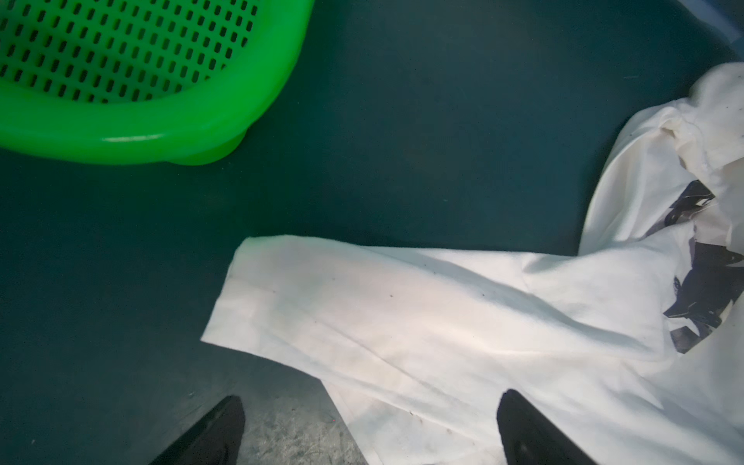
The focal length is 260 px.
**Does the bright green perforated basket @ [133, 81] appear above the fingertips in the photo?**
Yes

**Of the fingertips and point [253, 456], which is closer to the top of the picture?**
The fingertips

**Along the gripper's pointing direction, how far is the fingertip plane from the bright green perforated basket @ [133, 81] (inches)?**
5 in

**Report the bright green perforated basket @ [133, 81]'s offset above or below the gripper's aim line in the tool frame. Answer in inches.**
4 in up

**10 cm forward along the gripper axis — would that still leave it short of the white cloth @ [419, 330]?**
No

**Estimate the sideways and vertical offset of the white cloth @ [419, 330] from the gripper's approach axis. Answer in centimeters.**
4 cm right, 5 cm down

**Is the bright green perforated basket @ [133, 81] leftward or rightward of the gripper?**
Left

